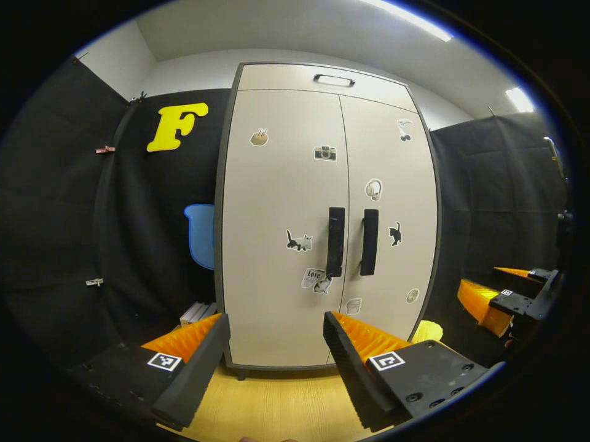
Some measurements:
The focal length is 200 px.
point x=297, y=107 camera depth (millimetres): 384
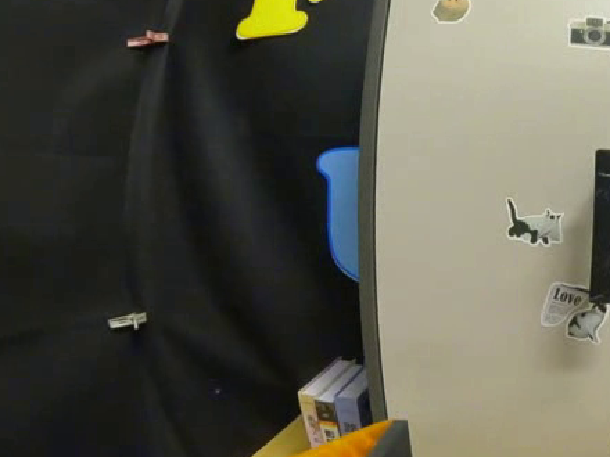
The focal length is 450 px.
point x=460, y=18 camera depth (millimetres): 365
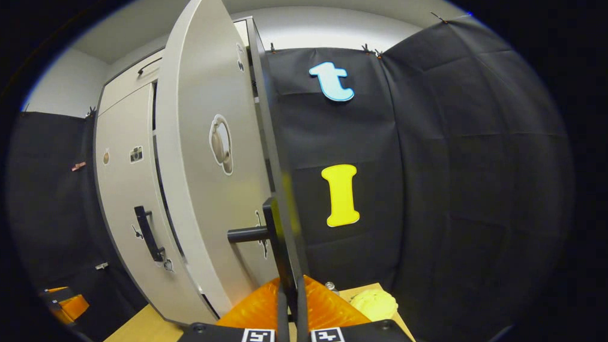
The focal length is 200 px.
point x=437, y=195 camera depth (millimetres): 694
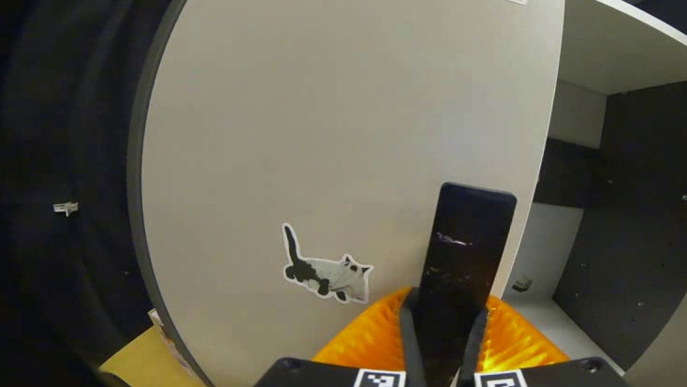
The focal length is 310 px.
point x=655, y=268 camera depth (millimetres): 197
